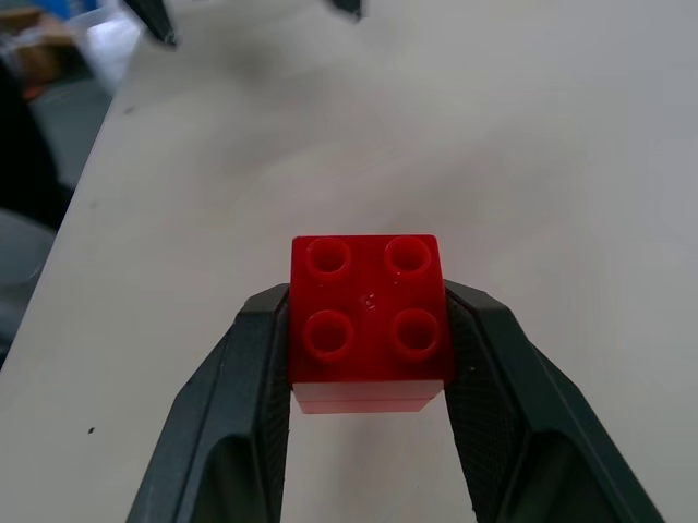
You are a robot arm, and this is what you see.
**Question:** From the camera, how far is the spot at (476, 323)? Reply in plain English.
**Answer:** From the viewpoint of this photo, the spot at (476, 323) is 7.3 cm away.

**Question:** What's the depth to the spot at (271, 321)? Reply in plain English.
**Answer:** The spot at (271, 321) lies at roughly 7.2 cm from the camera.

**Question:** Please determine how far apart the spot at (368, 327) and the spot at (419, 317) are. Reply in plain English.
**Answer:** The distance from the spot at (368, 327) to the spot at (419, 317) is 1.0 cm.

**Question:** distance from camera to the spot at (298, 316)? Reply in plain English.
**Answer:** Judging by eye, the spot at (298, 316) is 8.3 cm from the camera.

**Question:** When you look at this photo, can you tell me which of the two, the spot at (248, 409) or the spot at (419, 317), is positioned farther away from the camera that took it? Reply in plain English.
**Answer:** Of the spot at (248, 409) and the spot at (419, 317), the more distant from the viewpoint is the spot at (419, 317).

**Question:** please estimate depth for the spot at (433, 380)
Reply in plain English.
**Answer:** The estimated depth of the spot at (433, 380) from the camera is 7.9 cm.

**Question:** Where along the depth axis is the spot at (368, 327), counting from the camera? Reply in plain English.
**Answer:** The spot at (368, 327) lies at roughly 8.2 cm from the camera.

